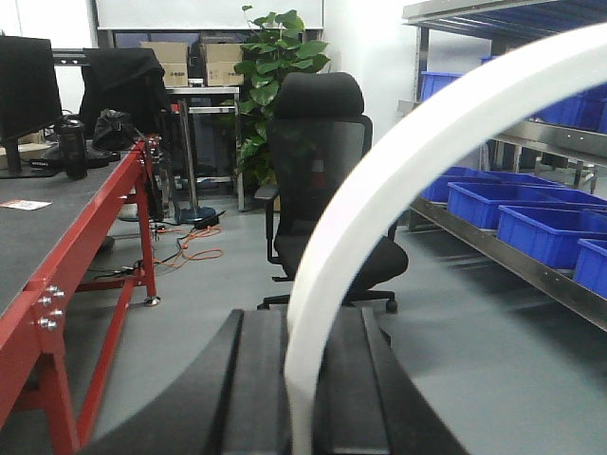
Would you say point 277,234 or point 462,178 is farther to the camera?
point 462,178

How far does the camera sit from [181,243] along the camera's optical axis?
299.0 cm

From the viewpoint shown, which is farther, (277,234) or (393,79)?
(393,79)

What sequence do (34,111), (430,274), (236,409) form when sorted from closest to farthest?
(236,409), (34,111), (430,274)

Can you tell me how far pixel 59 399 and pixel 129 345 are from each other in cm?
108.8

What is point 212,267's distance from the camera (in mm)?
2654

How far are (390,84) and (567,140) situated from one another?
138.4 centimetres

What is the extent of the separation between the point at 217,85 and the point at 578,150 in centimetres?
233.1

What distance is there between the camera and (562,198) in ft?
8.181

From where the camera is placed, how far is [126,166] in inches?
70.13

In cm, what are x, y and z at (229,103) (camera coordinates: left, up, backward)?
(47.0, 73.8, -337.3)

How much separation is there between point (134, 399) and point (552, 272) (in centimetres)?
159.9

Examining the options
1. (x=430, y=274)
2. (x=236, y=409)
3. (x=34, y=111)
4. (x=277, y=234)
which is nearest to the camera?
(x=236, y=409)

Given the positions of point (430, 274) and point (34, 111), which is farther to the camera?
point (430, 274)

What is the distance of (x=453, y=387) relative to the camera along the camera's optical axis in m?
1.694

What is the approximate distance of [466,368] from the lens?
5.887 ft

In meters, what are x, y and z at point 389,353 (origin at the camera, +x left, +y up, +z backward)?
(-0.018, -0.028, -0.089)

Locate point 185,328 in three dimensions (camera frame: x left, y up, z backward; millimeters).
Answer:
(486, -543, -2074)

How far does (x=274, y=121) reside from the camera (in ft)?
6.763

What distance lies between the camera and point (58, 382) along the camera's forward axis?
91.0 cm

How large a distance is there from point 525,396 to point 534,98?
188.6 cm

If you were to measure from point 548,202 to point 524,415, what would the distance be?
3.615 ft

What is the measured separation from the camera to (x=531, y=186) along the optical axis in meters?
2.559
